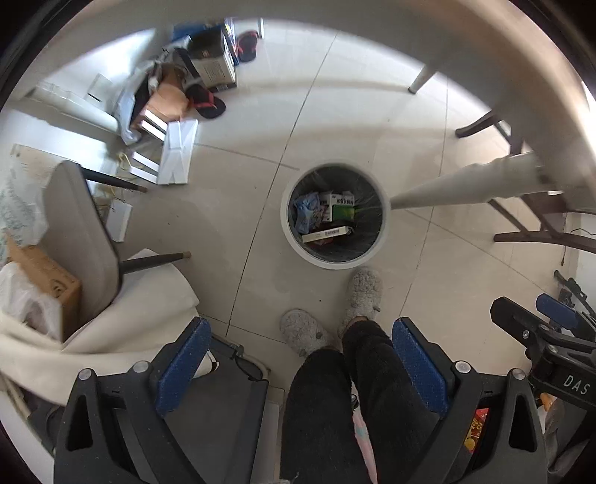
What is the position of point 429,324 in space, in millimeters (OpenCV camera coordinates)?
(518, 290, 784)

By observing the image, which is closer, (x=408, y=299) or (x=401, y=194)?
(x=401, y=194)

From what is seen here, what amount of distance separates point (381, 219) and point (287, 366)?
0.61 m

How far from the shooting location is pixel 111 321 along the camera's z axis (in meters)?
0.34

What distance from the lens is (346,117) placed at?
0.73m

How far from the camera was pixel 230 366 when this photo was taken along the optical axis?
26.55 inches

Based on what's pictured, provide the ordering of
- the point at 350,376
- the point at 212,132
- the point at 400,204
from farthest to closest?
the point at 212,132 > the point at 400,204 > the point at 350,376

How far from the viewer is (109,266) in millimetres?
330

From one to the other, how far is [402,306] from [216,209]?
2.484 ft

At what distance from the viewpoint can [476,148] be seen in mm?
744

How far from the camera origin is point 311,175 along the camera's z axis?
514 millimetres

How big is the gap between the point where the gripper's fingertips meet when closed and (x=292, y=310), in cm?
63.6

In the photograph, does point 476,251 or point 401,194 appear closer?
point 401,194

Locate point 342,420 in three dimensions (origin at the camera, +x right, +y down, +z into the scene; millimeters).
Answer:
(82, 332, 357)

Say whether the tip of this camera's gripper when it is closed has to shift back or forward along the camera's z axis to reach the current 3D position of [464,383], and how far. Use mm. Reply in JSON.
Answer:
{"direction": "back", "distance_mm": 77}

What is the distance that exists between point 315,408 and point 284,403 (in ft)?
1.48

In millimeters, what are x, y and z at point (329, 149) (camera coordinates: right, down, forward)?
(99, -359, 736)

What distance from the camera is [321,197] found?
61.4 cm

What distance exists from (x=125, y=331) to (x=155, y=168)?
588 mm

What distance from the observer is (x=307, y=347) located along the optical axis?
0.68 meters

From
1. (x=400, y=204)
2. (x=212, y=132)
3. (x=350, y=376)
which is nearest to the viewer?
(x=350, y=376)

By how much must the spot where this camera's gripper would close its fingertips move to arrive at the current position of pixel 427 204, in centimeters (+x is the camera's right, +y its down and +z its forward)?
(30.8, -15.1, 35.9)

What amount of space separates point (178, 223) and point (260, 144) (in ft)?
1.34

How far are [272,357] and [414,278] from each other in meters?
0.60

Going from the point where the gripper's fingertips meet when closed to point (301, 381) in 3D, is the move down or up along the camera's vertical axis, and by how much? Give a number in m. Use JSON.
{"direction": "down", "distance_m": 0.283}

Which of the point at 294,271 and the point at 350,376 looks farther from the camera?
the point at 294,271

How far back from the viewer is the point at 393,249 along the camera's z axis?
2.504 feet
